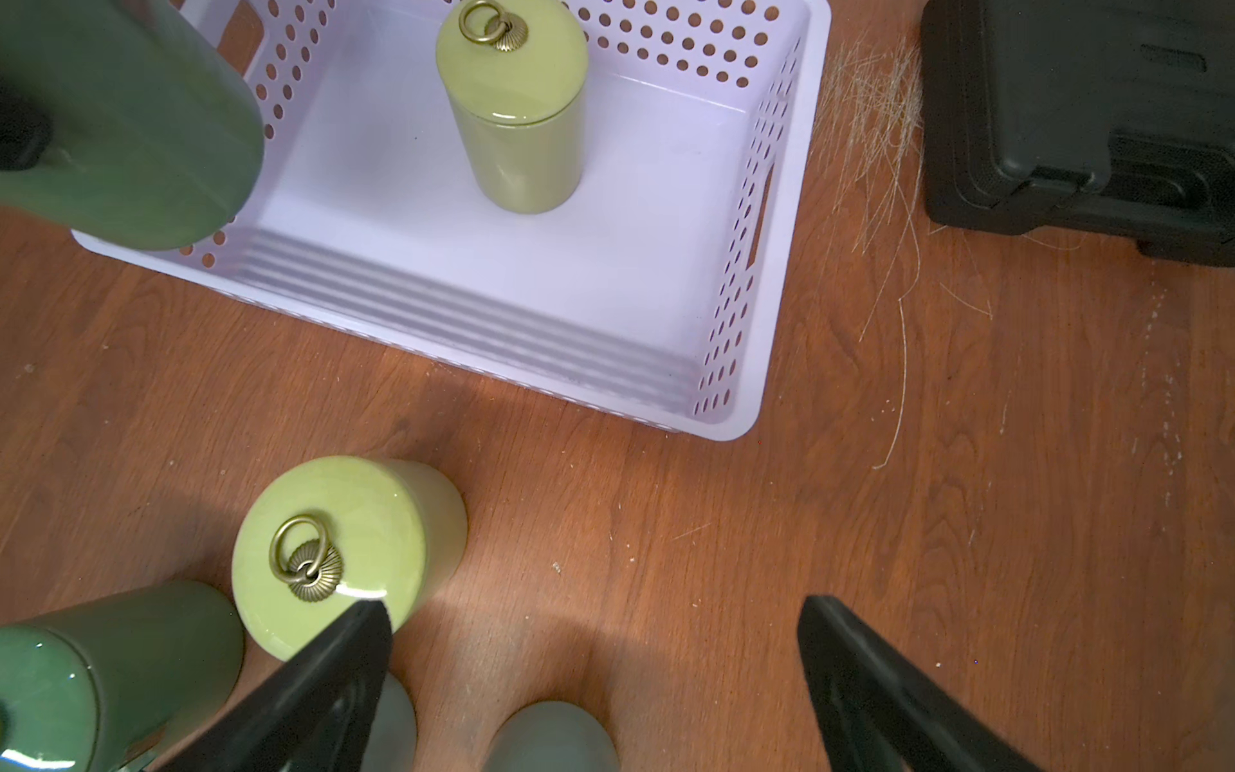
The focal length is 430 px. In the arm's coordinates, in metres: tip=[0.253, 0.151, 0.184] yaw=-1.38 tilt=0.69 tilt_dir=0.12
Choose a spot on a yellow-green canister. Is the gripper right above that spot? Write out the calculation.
Yellow-green canister: at (348, 535)
Going straight down, the gripper lands at: (583, 537)
Error right in the picture ≈ -0.096 m
Error up in the picture ≈ 0.009 m
Picture right, in the arm's axes = (cos(yaw), sin(yaw)) = (cos(-1.38), sin(-1.38)) = (0.190, -0.982)
Picture up, in the arm's axes = (-sin(yaw), cos(yaw)) = (0.982, 0.190)
Move = error right · picture right + error up · picture up = -0.096 · (0.190, -0.982) + 0.009 · (0.982, 0.190) = (-0.009, 0.096) m
New position = tip + move = (0.253, 0.151) + (-0.009, 0.096) = (0.244, 0.247) m
Distance to move = √((-0.009)² + 0.096²) = 0.096 m
Lined up (within 0.02 m)? 0.096 ≥ 0.02, so no
